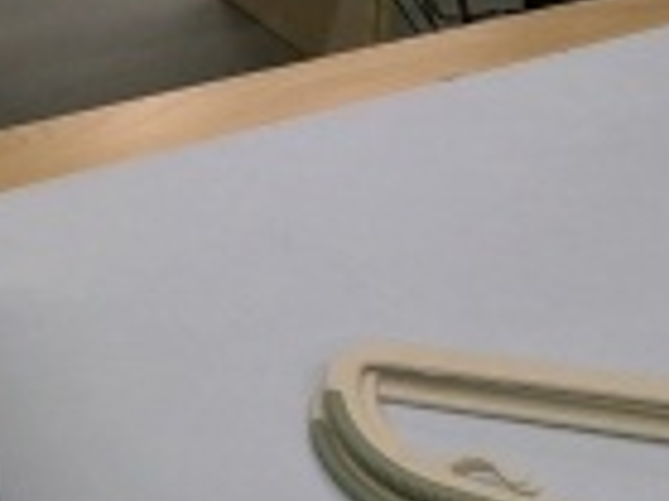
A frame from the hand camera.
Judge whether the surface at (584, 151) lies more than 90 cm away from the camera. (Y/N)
N
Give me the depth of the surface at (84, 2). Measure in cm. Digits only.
221.1
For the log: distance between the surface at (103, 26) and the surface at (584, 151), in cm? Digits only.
174.4
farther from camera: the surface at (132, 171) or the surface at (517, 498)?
surface at (132, 171)
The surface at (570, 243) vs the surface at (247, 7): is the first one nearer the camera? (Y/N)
Y
